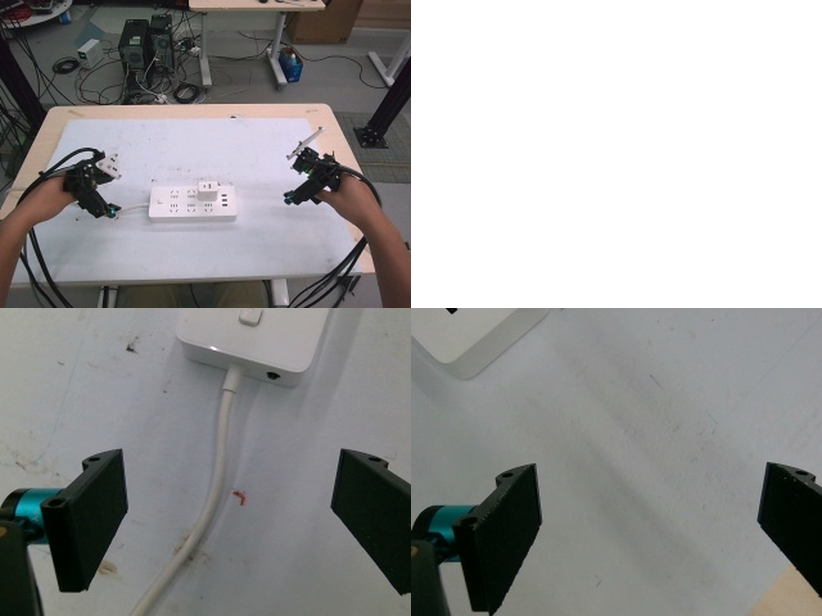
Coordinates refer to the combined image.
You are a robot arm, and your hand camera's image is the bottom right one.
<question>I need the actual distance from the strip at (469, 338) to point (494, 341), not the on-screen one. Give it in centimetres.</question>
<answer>1.6 centimetres</answer>
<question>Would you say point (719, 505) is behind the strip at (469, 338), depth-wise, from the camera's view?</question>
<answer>yes</answer>
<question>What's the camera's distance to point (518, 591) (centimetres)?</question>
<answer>19.5 centimetres</answer>
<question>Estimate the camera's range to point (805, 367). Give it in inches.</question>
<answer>9.0 inches</answer>
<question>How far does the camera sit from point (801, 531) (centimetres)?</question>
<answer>7.8 centimetres</answer>
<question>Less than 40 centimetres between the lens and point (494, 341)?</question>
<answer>yes</answer>
